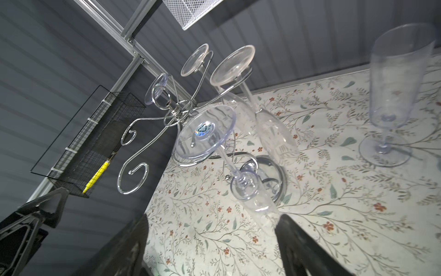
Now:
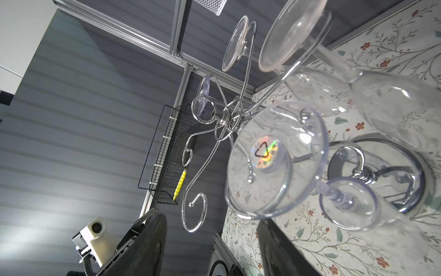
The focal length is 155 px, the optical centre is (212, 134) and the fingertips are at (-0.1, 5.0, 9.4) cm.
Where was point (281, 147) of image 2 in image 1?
[214, 127]
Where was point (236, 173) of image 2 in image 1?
[182, 142]
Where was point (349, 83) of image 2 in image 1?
[255, 113]
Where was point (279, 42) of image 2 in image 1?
[224, 72]
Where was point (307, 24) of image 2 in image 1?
[240, 68]
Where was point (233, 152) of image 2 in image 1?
[182, 131]
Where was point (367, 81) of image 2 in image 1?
[266, 119]
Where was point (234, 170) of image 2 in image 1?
[181, 141]
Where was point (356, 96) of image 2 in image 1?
[258, 124]
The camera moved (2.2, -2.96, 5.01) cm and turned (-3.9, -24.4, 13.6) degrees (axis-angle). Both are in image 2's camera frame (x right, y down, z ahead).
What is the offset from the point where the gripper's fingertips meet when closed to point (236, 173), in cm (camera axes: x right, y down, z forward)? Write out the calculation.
Match in image 1: (182, 142)
Lens distortion: small
With the camera's turn undone = (182, 142) rotated by (3.9, 24.4, -13.6) degrees = (250, 130)
Shift in y = 130 - 173 = -43 px
Pixels from centre = 130 - 134 = -4 px
Depth = (focal length * move down - pixels from centre * move ahead) / shift = (155 * (-2.96) - (-4) * 5.01) / (-43) = (-458.8 - (-20.04)) / (-43) = -438.76 / (-43) = 10.2 cm
Right of the camera: about 1.6 cm
Down from the camera: about 2.4 cm
From the fingertips = (right, down, depth) - fingertips = (1.6, 2.4, 10.2) - (-0.1, 5.0, 9.4) = (1.7, -2.6, 0.8) cm
If I closed now, would that point be between the fingertips? no
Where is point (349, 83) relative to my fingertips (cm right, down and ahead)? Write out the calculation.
Match in image 1: (255, 113)
Lens distortion: small
With the camera's turn undone = (255, 113) rotated by (3.9, 24.4, -13.6) degrees = (332, 74)
Shift in x = 332 - 349 = -17 px
Pixels from centre = 332 - 212 = 120 px
Depth = (focal length * move right - pixels from centre * move ahead) / shift = (155 * 2.2 - 120 * 5.01) / (-17) = (341 - 601.2) / (-17) = -260.2 / (-17) = 15.3 cm
Right of the camera: about 13.7 cm
Down from the camera: about -4.8 cm
From the fingertips = (right, down, depth) - fingertips = (13.7, -4.8, 15.3) - (-0.1, 5.0, 9.4) = (13.8, -9.8, 5.9) cm
If I closed now, would that point be between the fingertips? no
